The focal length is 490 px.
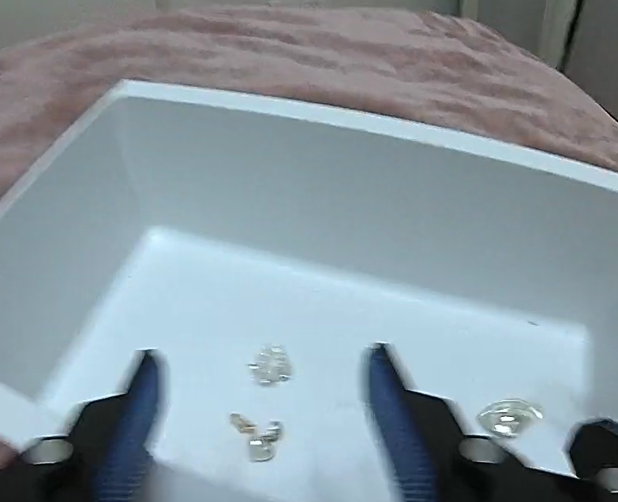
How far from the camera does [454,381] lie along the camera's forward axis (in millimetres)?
231

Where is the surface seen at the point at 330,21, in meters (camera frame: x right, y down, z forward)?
(0.027, -0.242, 0.474)

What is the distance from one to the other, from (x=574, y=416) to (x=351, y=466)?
0.397 ft

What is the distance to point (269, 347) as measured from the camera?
0.795 ft

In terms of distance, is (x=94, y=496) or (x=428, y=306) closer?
(x=94, y=496)

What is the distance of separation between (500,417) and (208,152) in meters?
0.196

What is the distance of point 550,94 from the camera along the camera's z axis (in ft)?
1.187

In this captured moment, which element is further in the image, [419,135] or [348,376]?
[348,376]

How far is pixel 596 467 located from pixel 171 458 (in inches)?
6.91

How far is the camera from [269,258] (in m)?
0.278

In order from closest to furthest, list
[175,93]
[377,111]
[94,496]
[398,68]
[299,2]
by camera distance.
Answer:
[94,496] → [175,93] → [377,111] → [398,68] → [299,2]

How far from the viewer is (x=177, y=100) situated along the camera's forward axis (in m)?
0.219

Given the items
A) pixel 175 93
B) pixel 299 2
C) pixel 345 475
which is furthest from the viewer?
pixel 299 2

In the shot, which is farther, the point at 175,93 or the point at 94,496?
the point at 175,93

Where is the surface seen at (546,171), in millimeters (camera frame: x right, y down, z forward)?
(104, -33, 191)

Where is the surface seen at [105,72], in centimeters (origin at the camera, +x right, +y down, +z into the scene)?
(-17.7, -15.9, 38.0)

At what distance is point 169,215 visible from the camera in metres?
0.280

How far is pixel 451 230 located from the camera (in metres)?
0.229

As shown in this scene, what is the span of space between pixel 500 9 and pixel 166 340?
1.510 meters

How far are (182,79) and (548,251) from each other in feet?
0.978

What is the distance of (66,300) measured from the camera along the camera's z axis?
0.221m

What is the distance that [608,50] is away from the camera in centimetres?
130.1

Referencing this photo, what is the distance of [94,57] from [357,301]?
339 mm
